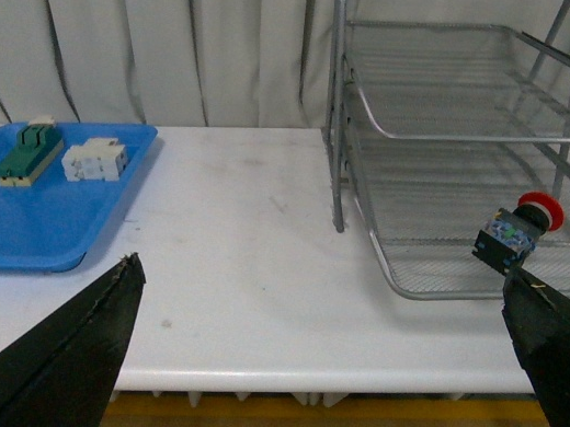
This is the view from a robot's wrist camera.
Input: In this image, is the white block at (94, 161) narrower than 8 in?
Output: yes
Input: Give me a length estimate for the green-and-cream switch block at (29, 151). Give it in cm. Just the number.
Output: 11.7
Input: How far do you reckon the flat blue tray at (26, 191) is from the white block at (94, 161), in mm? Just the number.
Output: 97
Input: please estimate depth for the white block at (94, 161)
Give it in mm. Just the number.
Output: 602
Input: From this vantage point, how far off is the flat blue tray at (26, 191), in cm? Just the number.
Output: 58.8
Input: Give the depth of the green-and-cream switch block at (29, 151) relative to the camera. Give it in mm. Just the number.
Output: 625
